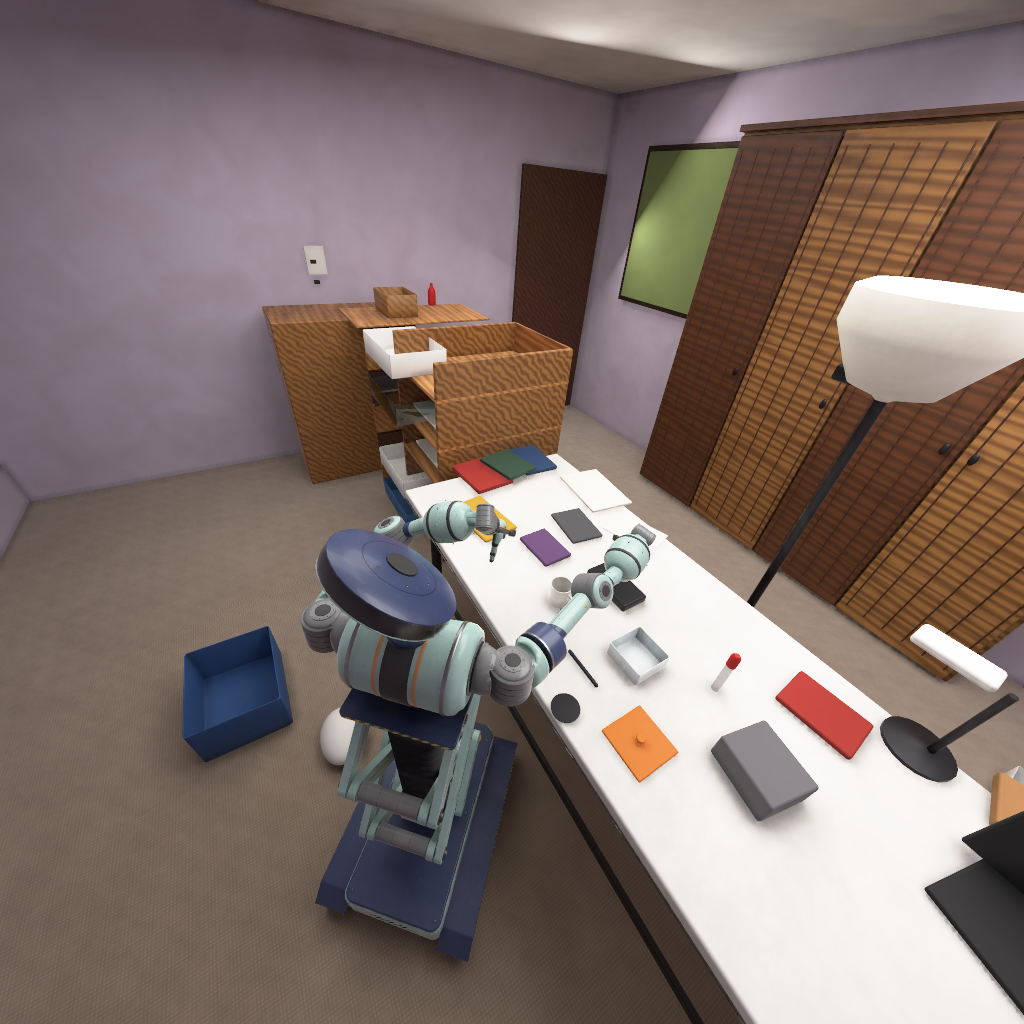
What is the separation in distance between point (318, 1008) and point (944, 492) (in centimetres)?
324.8

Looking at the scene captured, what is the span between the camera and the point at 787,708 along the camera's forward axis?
127.6cm

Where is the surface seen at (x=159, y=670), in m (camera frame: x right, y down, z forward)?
(-1.717, 0.772, 2.001)

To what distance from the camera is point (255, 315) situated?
2.98 metres

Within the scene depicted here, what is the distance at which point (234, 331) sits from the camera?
2973 mm

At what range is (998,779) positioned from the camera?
1.13m

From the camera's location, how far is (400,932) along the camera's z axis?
1353 millimetres

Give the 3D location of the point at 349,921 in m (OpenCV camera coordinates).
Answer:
(-0.540, 1.361, 1.365)

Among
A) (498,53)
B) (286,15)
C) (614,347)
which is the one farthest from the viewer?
(614,347)

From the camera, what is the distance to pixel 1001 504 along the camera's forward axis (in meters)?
1.89

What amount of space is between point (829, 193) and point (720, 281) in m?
0.66

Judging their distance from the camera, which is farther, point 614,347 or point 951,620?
point 614,347

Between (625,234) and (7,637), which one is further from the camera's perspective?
(625,234)

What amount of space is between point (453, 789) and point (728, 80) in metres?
4.28

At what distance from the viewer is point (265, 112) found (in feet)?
8.10

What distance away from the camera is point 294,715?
6.161 feet

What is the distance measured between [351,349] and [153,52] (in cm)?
164.6

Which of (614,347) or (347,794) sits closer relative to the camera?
(347,794)

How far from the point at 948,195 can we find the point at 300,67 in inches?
136.27

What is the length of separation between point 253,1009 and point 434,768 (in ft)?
3.03

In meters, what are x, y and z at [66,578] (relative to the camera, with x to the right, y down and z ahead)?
(-2.604, 0.389, 2.401)

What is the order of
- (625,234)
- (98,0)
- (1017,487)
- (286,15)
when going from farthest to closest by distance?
(625,234), (286,15), (98,0), (1017,487)

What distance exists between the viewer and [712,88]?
280.9cm
